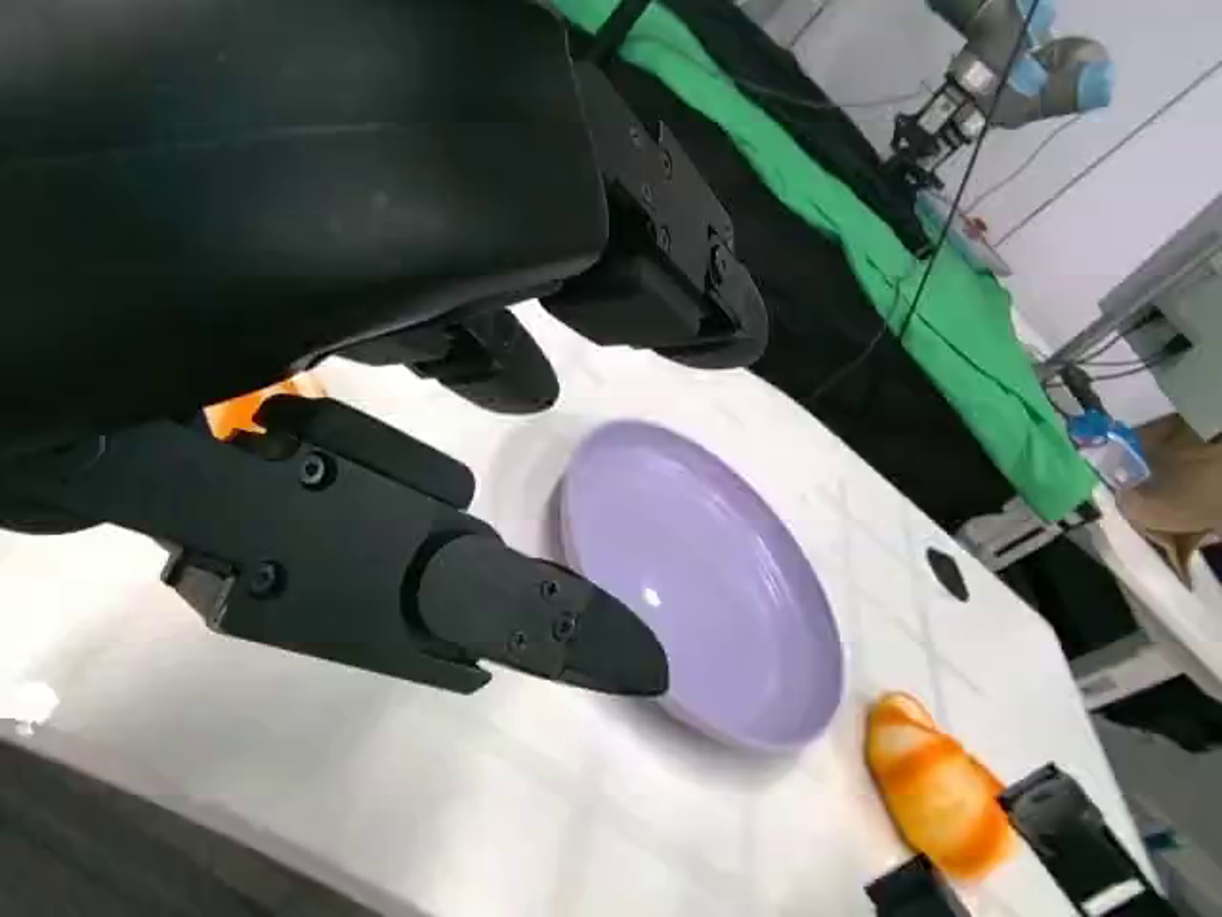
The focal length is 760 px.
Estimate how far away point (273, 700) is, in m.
0.24
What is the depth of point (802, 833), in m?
0.36
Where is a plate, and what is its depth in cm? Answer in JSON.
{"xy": [663, 526], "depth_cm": 43.9}
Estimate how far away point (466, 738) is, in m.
0.28
